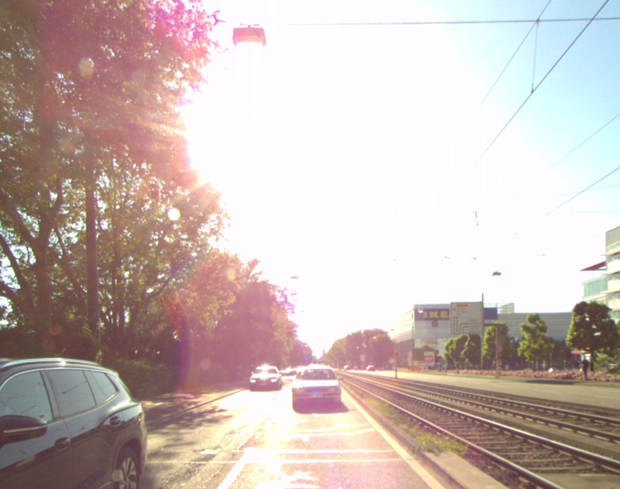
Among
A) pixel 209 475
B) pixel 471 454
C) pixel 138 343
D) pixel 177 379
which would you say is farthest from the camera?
pixel 138 343

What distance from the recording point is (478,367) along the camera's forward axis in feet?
217

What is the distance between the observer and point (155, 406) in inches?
703

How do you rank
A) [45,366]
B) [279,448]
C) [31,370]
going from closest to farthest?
1. [279,448]
2. [31,370]
3. [45,366]

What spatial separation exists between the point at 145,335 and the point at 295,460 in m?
26.4

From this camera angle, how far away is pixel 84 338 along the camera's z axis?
1818 centimetres

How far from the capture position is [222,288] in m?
29.3

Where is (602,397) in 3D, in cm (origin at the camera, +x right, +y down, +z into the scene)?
(1244, 644, 1976)

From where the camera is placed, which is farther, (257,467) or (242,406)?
(242,406)

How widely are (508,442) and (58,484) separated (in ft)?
29.9

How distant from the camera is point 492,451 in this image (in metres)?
8.86

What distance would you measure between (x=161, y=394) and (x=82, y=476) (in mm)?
22263

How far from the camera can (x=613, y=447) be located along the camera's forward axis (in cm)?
870

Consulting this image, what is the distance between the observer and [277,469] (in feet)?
23.1

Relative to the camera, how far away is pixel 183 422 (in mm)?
13380

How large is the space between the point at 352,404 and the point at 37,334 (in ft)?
40.2

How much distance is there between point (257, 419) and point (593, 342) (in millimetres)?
35325

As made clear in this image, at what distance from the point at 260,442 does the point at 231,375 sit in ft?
121

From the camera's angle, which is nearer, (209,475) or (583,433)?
(209,475)

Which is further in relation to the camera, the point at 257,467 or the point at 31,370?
the point at 31,370

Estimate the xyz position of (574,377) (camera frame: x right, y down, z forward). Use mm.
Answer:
(22200, 11053, 39346)

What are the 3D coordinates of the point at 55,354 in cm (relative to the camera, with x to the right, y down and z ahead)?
(-880, 375, 1638)

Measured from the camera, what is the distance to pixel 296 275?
1388 inches
